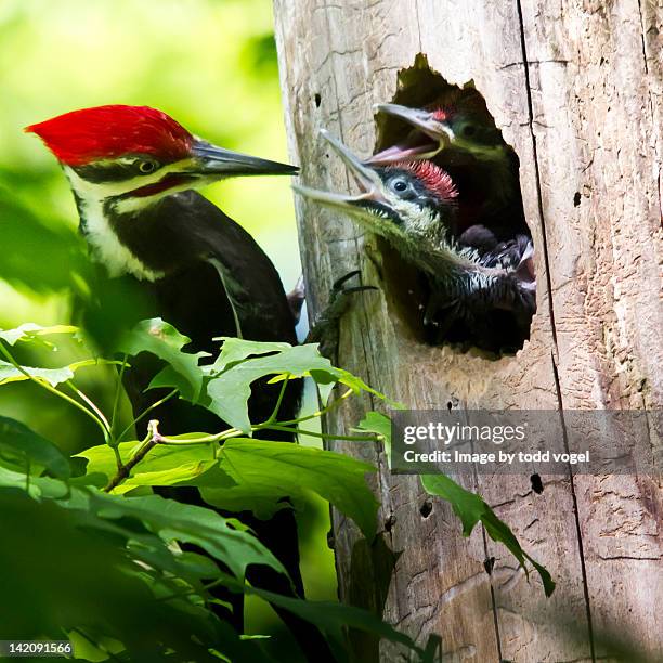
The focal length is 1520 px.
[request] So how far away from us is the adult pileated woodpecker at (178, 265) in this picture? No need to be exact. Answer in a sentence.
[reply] It's 76 cm away.
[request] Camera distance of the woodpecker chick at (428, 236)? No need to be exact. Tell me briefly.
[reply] Close to 74 cm.
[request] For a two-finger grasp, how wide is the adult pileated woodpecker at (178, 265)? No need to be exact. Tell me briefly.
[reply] The adult pileated woodpecker at (178, 265): about 10 cm.
